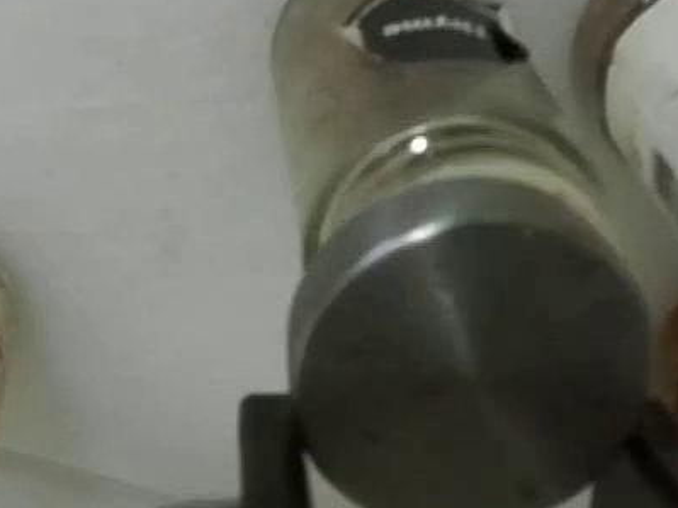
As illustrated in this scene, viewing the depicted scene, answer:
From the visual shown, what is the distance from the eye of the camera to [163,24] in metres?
0.234

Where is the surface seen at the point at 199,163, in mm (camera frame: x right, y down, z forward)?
(-28, -18, 250)

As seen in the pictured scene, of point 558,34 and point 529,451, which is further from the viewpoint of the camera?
point 558,34

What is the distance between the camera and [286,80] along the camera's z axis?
0.697 ft

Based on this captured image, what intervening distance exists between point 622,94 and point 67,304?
0.396 feet

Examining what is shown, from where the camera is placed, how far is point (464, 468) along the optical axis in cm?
15.8

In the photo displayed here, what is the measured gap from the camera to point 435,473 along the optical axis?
158 millimetres

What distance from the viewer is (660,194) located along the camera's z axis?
209 millimetres

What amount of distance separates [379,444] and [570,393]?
24 mm

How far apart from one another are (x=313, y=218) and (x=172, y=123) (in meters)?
0.083

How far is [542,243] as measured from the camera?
0.494ft

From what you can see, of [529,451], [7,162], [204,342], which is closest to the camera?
[529,451]

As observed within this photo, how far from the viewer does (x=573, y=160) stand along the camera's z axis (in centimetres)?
17.2

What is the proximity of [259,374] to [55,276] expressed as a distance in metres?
0.052

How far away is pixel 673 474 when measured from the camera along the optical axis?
144mm

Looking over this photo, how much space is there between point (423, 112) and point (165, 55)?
0.081 metres

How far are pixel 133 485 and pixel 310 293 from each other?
15.3cm

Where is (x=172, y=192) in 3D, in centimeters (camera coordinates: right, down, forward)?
(-3.4, -1.2, 25.3)

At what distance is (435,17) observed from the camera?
19.7 cm

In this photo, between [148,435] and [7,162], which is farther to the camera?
[148,435]

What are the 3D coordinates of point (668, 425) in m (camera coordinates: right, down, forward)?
(0.040, 0.021, 0.157)

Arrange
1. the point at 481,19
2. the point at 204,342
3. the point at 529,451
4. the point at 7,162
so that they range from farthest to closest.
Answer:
the point at 204,342 > the point at 7,162 > the point at 481,19 > the point at 529,451
